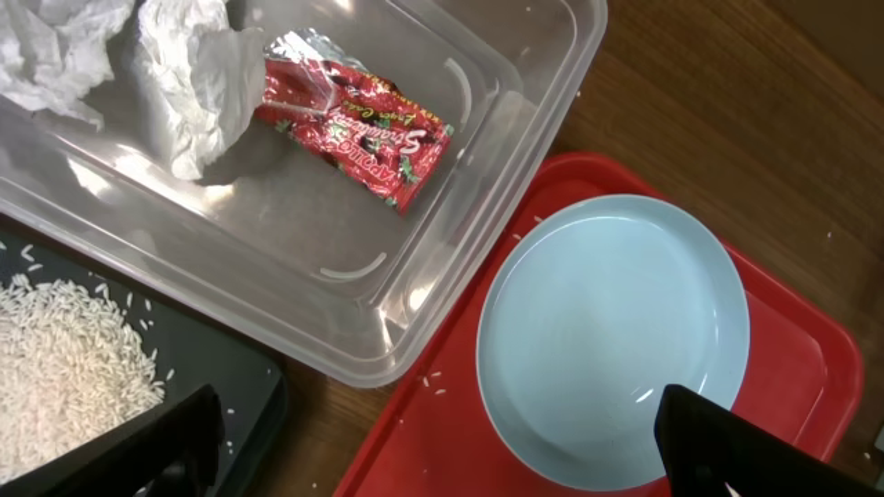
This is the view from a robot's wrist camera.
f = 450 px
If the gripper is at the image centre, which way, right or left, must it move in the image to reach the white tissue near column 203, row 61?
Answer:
left
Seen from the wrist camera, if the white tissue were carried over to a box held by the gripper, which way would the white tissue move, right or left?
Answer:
right
